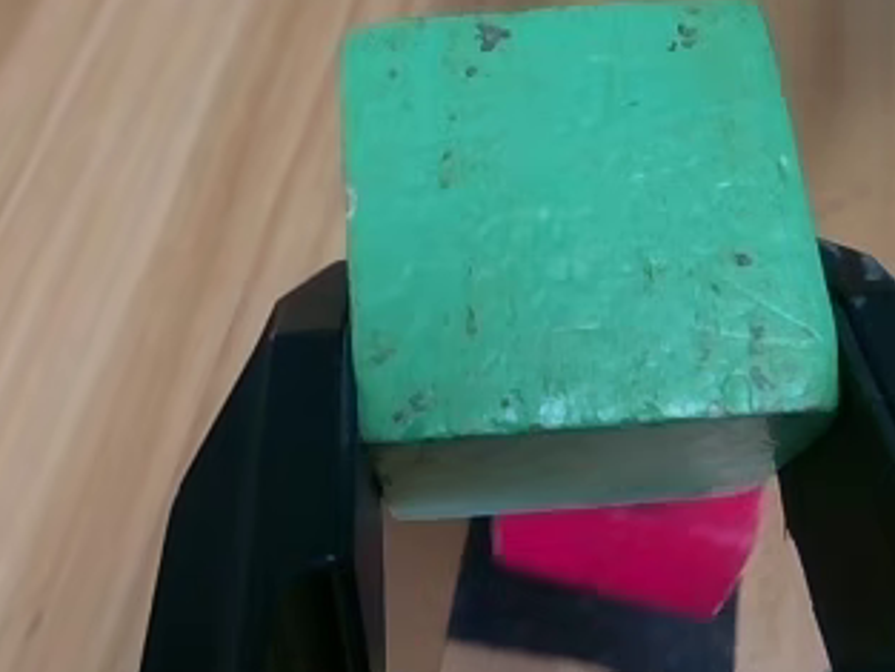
Which way should the camera pan to push the green block at pixel x=584, y=247 further from the centre of the view, right or left? Answer: left
To blur out the green block at pixel x=584, y=247 for privacy, which half of the image can stay sharp, left or right? Answer: left
Rotate the picture 90 degrees clockwise: which edge, top or bottom, is the red block at pixel x=630, y=556 now closer to? Answer: bottom
If something struck the red block at pixel x=630, y=556 on its right as seen in the photo, would the red block at pixel x=630, y=556 move toward the middle or the edge of the frame? Answer: the middle
